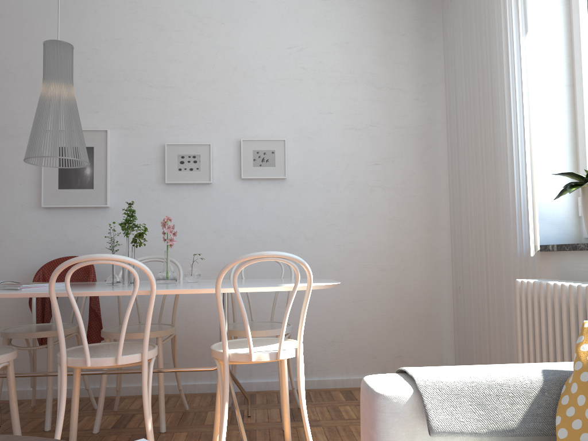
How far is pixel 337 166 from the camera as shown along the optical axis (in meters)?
3.58

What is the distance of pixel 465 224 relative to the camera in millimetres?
3174

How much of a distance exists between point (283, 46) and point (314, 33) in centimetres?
24

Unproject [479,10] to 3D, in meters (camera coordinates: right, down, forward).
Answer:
(1.06, -1.26, 2.92)

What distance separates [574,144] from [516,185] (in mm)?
362

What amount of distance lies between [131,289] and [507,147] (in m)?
1.99

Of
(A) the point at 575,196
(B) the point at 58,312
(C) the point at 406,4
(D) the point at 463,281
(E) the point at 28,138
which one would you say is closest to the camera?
(B) the point at 58,312

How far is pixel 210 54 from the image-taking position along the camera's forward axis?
3556 mm

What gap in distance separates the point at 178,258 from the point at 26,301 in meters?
1.03

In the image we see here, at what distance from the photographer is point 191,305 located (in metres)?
3.45

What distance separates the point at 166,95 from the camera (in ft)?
11.5

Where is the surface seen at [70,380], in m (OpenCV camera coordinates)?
(-1.48, 1.00, 3.36)

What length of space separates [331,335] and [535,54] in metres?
2.10

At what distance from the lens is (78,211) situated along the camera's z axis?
343 cm

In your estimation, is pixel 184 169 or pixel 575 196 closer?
pixel 575 196

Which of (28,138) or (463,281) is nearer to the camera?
(463,281)

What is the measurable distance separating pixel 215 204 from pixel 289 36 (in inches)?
51.2

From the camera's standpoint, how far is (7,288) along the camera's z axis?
2.23 metres

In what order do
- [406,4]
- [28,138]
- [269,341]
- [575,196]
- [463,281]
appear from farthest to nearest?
[406,4], [28,138], [463,281], [575,196], [269,341]

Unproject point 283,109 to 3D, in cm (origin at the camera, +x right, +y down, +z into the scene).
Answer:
(-7, -84, 357)

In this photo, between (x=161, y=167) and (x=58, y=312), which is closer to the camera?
(x=58, y=312)

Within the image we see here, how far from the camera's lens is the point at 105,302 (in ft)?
11.2

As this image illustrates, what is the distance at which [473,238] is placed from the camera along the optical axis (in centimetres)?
307
